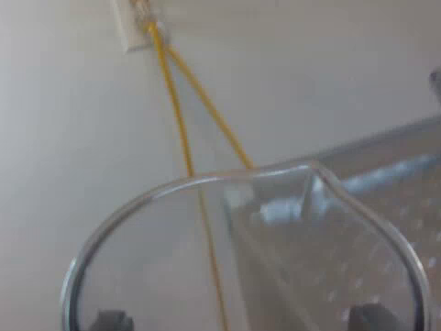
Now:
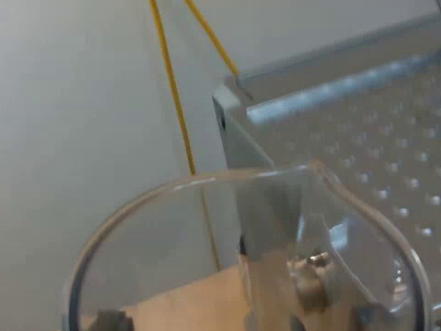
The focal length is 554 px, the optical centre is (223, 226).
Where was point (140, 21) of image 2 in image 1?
[164, 125]
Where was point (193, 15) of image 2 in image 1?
[215, 119]
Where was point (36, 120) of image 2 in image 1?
[61, 217]
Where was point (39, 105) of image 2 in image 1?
[65, 203]
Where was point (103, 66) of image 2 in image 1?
[127, 166]
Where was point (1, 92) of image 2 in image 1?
[29, 191]
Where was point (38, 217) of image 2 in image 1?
[58, 313]
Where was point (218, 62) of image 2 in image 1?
[239, 162]
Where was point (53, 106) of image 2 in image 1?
[78, 204]
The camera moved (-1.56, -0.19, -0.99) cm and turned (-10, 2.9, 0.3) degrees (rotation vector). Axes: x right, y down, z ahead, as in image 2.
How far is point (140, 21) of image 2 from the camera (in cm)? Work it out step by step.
Same point in image 1: (164, 125)
Lens distortion: small
Corrected for the turn = (164, 125) rotated by (10, -2.9, -0.3) degrees = (131, 20)
Disparity in x = 131 - 140 = -9 px, too small to triangulate
Depth by eye ~ 101.9 cm
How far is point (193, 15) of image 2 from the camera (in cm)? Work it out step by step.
Same point in image 1: (215, 119)
Lens distortion: small
Corrected for the turn = (215, 119) rotated by (10, -2.9, -0.3) degrees = (185, 14)
Disparity in x = 185 - 193 = -8 px, too small to triangulate
Depth by eye ~ 103.1 cm
